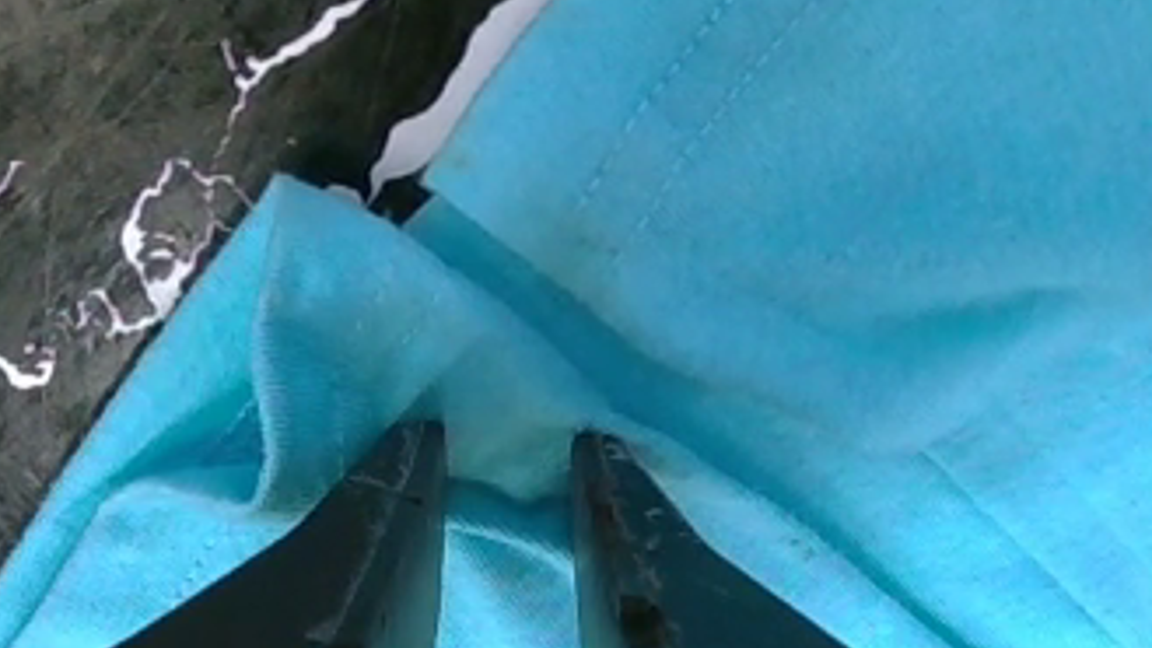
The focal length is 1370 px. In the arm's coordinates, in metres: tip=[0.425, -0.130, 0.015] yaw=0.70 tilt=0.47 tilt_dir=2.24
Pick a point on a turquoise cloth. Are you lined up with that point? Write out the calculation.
Turquoise cloth: at (1059, 173)
Where the gripper would land: (499, 477)
Error right in the image ≈ 0.054 m
Error up in the image ≈ 0.036 m
Image right, in the arm's axes = (cos(yaw), sin(yaw)) = (cos(0.70), sin(0.70)) = (0.765, 0.644)
Image up, in the arm's axes = (-sin(yaw), cos(yaw)) = (-0.644, 0.765)
Move = error right × image right + error up × image up = 0.054 × (0.765, 0.644) + 0.036 × (-0.644, 0.765) = (0.018, 0.062) m
Goal = tip + move = (0.425, -0.130) + (0.018, 0.062) = (0.443, -0.068) m
Distance to move = √(0.018² + 0.062²) = 0.065 m
Lined up (within 0.02 m)? 0.065 ≥ 0.02, so no
